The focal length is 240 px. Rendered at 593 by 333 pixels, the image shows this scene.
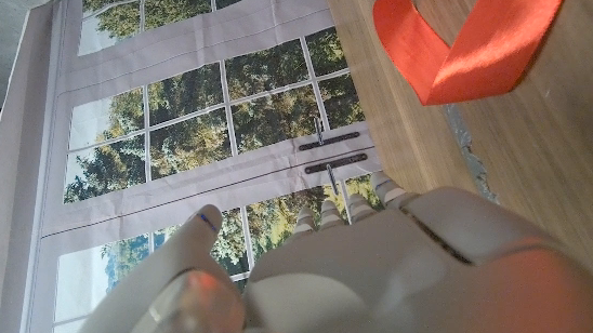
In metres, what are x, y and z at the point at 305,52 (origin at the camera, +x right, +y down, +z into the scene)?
(0.020, -0.242, 0.555)

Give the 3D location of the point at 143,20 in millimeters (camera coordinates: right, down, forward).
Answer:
(-418, -367, 649)

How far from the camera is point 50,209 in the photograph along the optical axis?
0.527 m

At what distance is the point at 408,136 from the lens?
1.012 feet

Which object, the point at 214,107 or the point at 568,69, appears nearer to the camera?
the point at 568,69

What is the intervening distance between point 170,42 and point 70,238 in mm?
471

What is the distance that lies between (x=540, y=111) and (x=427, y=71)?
0.085 metres

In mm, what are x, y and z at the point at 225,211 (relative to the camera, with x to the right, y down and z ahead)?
(-140, 81, 473)

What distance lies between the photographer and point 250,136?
0.508 m

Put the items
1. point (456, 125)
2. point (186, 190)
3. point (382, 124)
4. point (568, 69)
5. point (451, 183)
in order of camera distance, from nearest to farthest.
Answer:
point (568, 69) → point (456, 125) → point (451, 183) → point (382, 124) → point (186, 190)

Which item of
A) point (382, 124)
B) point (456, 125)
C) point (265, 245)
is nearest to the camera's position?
point (456, 125)

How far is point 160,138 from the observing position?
1.768 feet

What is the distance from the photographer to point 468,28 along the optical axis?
14.1 cm

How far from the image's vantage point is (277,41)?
573 mm

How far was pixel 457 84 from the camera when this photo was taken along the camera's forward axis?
0.155 meters

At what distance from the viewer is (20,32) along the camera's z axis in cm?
87.1

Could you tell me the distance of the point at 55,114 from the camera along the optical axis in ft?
1.983

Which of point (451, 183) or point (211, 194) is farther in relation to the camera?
point (211, 194)

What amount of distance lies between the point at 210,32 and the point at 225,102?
196mm

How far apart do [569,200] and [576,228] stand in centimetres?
1.4

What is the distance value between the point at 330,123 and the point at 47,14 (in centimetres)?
93.4

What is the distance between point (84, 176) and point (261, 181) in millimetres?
413

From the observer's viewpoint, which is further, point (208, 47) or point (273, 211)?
point (208, 47)
